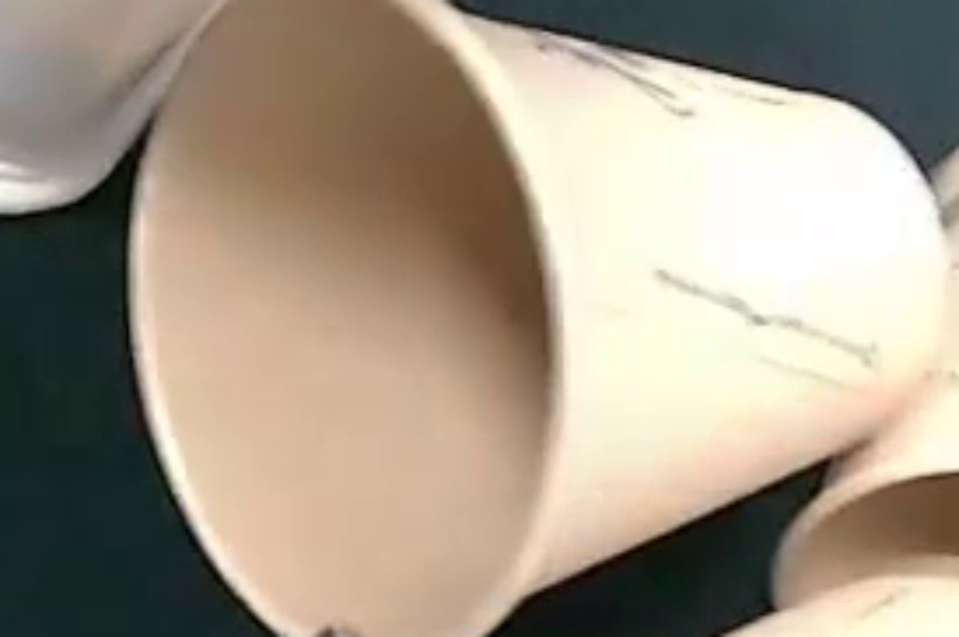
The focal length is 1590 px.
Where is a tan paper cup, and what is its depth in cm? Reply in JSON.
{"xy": [502, 299], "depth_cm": 21.6}
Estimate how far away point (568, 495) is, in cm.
15.8
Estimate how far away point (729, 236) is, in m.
0.17
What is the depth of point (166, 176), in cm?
19.5
